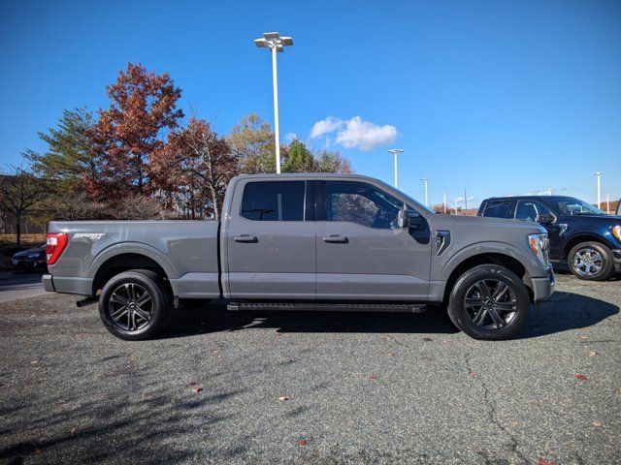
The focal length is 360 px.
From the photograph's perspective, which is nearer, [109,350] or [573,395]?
[573,395]

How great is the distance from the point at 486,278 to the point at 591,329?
5.45 ft

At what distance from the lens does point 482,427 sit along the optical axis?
2.49 m

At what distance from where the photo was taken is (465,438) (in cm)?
237

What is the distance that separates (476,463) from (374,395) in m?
0.95

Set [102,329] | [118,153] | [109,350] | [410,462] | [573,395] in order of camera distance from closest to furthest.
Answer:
[410,462] < [573,395] < [109,350] < [102,329] < [118,153]

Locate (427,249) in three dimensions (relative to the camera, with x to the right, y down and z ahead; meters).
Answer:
(1.36, 0.20, 4.20)

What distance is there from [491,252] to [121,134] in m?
21.5

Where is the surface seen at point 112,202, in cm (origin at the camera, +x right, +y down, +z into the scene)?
(-1103, -165, 2005)

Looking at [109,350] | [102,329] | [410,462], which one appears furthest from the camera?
[102,329]

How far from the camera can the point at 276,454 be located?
223 cm

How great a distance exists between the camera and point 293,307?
4.26 m

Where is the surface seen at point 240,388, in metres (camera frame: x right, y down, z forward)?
(-0.61, 1.35, 3.11)

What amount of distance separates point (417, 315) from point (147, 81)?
22.3 m

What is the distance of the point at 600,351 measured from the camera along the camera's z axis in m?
3.80

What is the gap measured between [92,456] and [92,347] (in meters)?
2.38

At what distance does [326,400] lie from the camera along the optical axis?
2.88m

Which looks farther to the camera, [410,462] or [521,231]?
[521,231]

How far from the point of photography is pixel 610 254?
739 cm

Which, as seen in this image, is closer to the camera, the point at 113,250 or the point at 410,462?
the point at 410,462

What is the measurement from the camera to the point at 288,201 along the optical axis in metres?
4.47

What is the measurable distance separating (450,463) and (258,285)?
8.92 feet

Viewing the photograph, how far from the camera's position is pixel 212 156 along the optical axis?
19016mm
